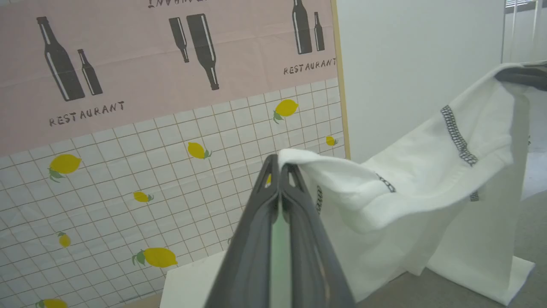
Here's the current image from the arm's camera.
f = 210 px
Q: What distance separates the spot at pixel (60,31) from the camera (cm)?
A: ~42.6 centimeters
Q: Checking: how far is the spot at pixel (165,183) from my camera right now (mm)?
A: ~579 millimeters
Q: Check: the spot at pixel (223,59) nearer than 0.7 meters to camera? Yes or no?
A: Yes
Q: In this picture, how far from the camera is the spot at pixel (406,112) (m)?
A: ~0.778 meters
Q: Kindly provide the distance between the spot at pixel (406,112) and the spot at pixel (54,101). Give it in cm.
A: ~105.8 centimeters
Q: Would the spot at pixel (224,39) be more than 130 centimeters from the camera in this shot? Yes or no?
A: No
